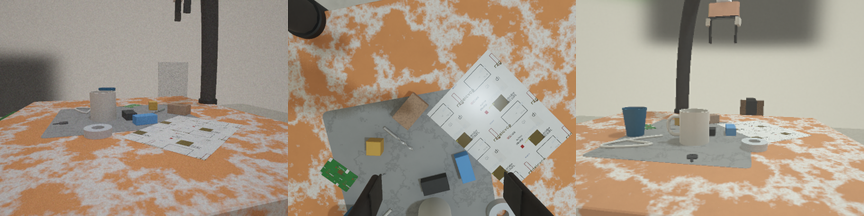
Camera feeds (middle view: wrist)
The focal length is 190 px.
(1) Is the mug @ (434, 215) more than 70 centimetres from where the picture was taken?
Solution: nope
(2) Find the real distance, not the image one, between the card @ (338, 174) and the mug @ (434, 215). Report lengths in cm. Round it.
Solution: 26
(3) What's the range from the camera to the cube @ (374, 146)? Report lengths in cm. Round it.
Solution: 45
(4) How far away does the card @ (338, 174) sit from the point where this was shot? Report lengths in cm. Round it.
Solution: 49
